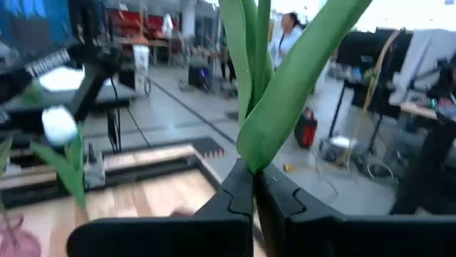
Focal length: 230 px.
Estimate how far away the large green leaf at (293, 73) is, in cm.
8.3
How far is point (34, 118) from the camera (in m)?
0.767
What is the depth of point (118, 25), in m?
4.966
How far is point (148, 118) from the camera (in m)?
3.540
